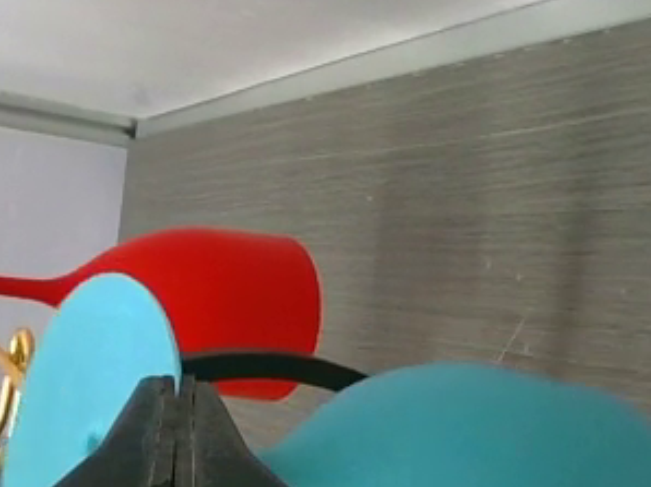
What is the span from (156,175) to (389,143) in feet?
1.156

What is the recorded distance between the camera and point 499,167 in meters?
0.450

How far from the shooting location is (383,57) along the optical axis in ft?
1.777

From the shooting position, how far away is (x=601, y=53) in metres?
0.408

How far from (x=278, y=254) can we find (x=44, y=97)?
1.774 ft

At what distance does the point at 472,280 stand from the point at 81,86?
17.98 inches

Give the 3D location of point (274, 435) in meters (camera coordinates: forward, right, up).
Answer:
(0.583, -0.036, -0.132)

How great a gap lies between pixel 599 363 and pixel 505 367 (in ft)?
0.173

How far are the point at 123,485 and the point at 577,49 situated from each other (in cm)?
37.4

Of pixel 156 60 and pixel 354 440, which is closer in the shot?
pixel 354 440

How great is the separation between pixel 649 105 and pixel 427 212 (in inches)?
5.46

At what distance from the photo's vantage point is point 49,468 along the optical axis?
0.534ft

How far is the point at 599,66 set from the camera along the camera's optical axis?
0.408m

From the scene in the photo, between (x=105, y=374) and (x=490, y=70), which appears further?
(x=490, y=70)

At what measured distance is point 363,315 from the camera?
1.729 ft

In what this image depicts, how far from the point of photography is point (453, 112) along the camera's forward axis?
48.3cm

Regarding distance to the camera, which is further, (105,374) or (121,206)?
(121,206)

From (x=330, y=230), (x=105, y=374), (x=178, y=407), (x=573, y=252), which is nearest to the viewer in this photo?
(x=178, y=407)

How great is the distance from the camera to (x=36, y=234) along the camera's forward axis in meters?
0.895

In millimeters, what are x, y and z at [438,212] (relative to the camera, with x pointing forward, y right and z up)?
(483, 59, 16)

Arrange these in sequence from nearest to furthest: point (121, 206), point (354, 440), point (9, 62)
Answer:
point (354, 440) → point (9, 62) → point (121, 206)

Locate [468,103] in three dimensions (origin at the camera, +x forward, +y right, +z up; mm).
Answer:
(474, 73, 73)

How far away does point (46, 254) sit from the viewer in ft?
2.962
